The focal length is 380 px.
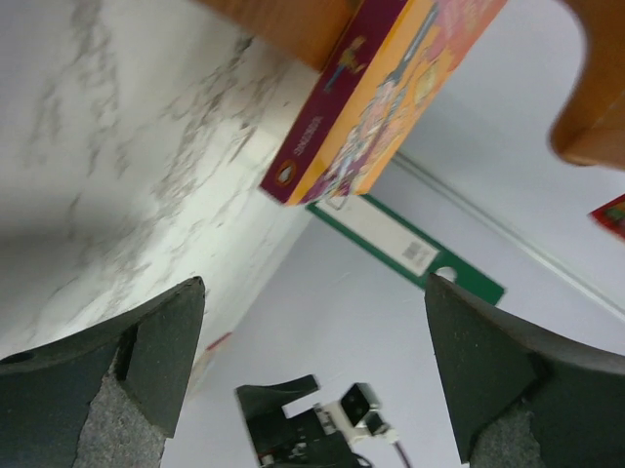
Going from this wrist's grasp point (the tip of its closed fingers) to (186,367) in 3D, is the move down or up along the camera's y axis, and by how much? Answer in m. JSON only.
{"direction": "down", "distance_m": 0.025}

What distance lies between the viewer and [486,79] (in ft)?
1.538

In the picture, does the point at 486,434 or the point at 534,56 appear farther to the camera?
the point at 534,56

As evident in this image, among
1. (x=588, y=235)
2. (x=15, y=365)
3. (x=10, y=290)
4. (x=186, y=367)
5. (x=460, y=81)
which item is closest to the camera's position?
(x=15, y=365)

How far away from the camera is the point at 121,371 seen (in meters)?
0.086

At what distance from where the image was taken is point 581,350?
0.076 metres

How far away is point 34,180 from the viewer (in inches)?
3.10

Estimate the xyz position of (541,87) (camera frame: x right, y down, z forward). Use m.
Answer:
(0.249, -0.165, 0.422)

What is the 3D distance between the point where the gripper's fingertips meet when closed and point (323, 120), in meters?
0.062

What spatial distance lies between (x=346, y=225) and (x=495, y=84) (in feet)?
0.881

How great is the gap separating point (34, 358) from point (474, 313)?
10.0cm

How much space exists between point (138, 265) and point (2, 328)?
57 millimetres

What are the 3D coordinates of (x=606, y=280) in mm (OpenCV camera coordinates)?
(606, 94, 795)

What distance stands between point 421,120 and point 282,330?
53.8cm

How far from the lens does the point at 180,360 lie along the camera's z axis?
121 millimetres

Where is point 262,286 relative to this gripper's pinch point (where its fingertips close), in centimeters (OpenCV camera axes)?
(-11.6, 8.9, 66.1)

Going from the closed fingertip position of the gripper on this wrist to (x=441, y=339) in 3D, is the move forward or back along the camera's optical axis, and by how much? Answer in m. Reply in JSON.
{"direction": "back", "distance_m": 0.023}

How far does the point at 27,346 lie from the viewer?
0.117 meters

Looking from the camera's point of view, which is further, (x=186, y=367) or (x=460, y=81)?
(x=460, y=81)

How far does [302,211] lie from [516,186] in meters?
0.398

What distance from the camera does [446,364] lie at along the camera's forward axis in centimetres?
12.3

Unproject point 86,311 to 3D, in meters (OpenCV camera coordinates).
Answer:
(-0.084, 0.028, 0.138)

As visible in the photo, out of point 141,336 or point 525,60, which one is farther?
point 525,60

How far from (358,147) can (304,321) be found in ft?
2.471

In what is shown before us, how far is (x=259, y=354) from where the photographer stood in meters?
0.883

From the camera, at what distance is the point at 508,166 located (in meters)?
0.635

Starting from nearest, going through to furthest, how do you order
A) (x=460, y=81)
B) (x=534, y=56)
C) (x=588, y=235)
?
(x=534, y=56), (x=460, y=81), (x=588, y=235)
